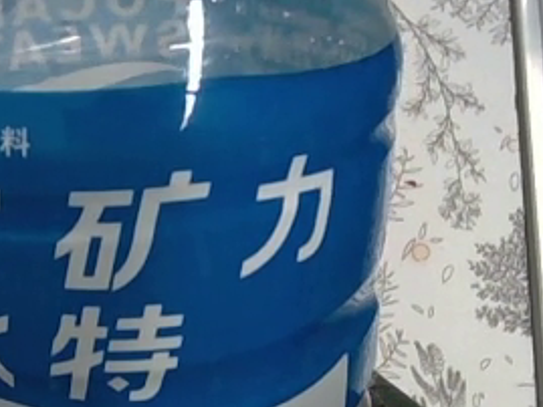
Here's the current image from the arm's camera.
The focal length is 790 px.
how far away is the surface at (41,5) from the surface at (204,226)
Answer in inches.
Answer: About 0.9 in apart.
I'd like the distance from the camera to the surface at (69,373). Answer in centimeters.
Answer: The camera is 6.8 cm from the surface at (69,373).
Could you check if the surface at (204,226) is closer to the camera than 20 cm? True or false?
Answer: true
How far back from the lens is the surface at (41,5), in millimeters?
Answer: Somewhere near 66 mm.
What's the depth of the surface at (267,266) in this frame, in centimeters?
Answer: The surface at (267,266) sits about 6.9 cm away.
